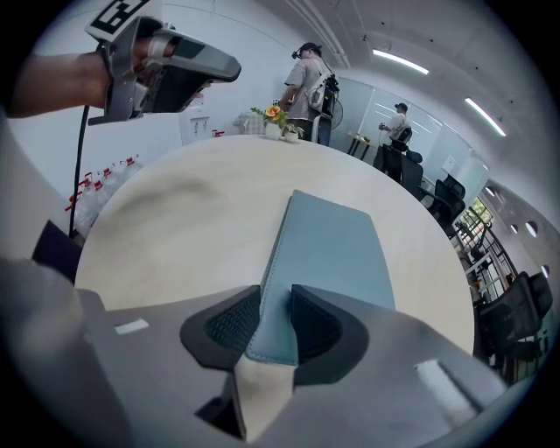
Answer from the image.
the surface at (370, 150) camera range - 306 cm
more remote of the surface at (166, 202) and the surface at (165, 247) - The surface at (166, 202)
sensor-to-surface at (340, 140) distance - 354 cm
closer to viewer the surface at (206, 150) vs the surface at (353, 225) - The surface at (353, 225)
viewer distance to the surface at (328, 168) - 38 cm
